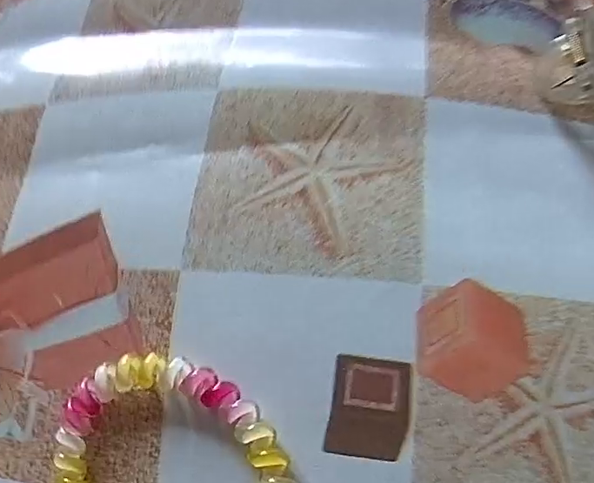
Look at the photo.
1. does the surface at 516,83 sit further than 23 centimetres away from the lens
1: No
2: Yes
1
2. What is the distance between the camera and the surface at 368,19?
1: 18 centimetres
2: 6 centimetres
3: 11 centimetres
4: 29 centimetres
1
3. Is the surface at 400,56 nearer the camera than the surface at 138,480 is?
1: Yes
2: No
2
